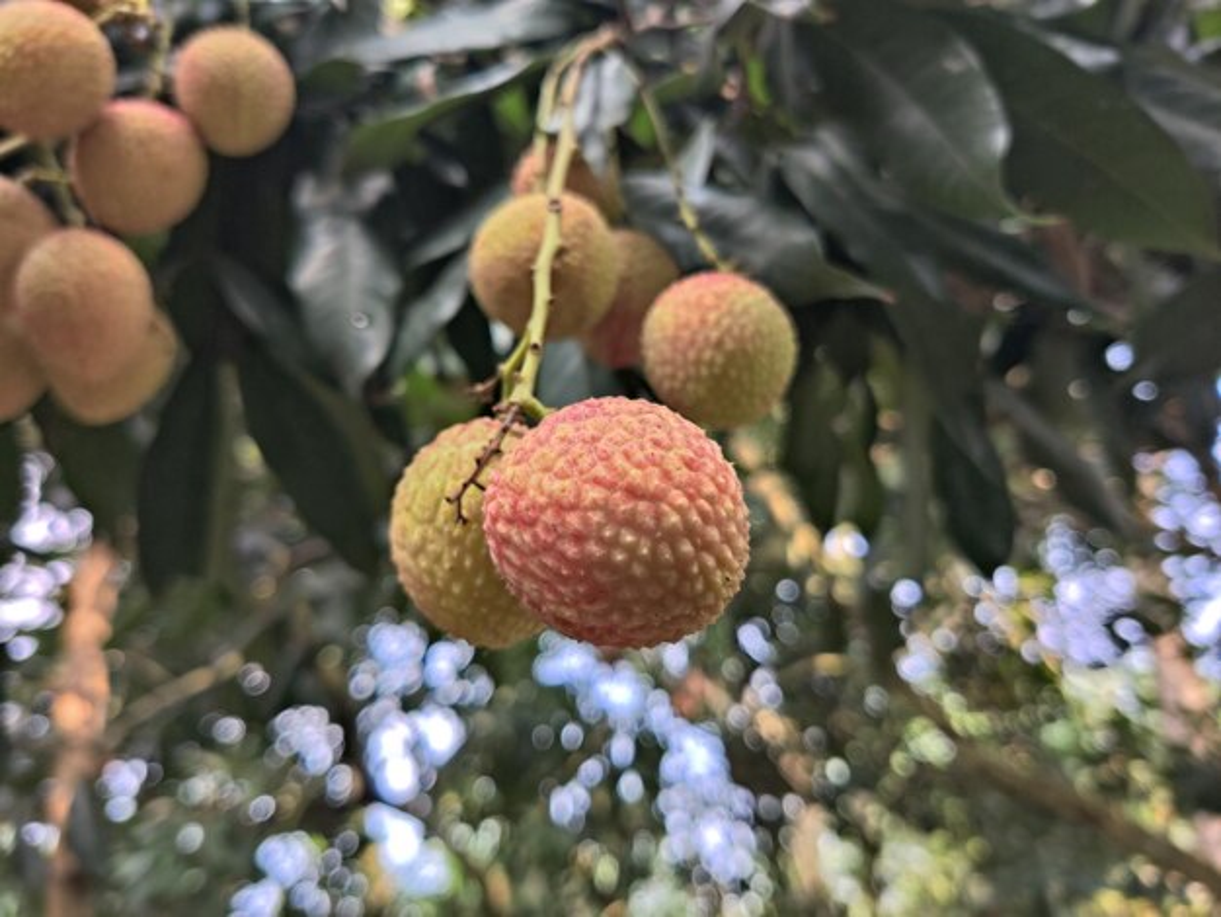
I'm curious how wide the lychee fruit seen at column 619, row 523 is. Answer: 3.1 centimeters
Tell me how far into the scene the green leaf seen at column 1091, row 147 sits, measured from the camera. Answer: 34.6 centimeters
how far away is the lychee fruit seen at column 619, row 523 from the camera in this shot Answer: 21.9 centimeters
